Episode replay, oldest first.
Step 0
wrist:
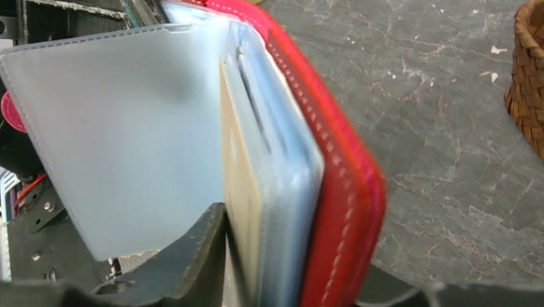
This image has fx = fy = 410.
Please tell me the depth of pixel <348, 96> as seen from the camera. 13.5 in
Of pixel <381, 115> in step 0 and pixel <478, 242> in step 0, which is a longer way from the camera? Pixel <381, 115> in step 0
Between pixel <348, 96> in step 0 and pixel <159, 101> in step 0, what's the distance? 9.3 in
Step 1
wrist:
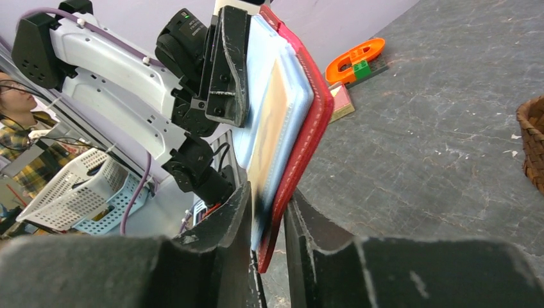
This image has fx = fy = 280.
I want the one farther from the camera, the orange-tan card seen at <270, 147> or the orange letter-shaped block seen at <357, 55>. The orange letter-shaped block
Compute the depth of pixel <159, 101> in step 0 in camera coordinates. 5.2 in
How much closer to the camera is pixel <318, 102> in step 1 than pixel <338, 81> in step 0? 10.4 in
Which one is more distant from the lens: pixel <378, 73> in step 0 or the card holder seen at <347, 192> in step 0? Pixel <378, 73> in step 0
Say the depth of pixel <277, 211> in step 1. 4.6 in
